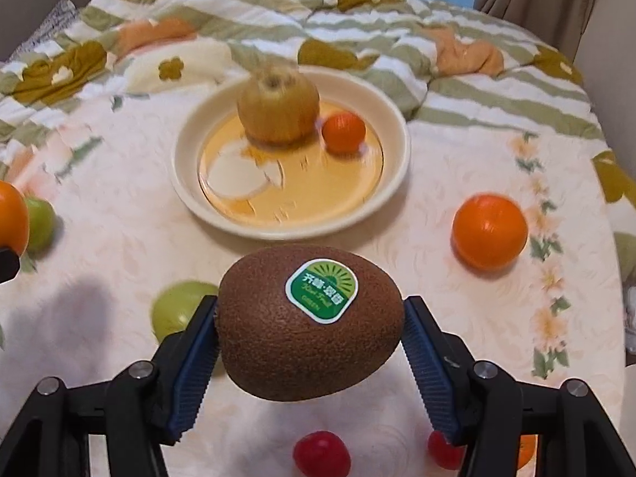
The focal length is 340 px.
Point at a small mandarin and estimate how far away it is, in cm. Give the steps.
Location: (344, 132)
Edge pixels: (334, 155), (350, 112)
Size in pixels = √((350 - 334)² + (155 - 112)²) = 46 px
Physical size ≈ 4.0 cm
Distance = focal length × physical size / size in pixels = 340 × 4.0 / 46 = 29.6 cm
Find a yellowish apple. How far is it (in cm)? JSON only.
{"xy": [278, 109], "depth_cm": 26.2}
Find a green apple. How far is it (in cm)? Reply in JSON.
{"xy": [178, 310], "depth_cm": 17.4}
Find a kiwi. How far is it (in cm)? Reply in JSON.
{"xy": [310, 332], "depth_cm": 8.9}
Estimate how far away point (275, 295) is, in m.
0.094
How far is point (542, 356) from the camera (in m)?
0.190
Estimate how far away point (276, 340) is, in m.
0.088
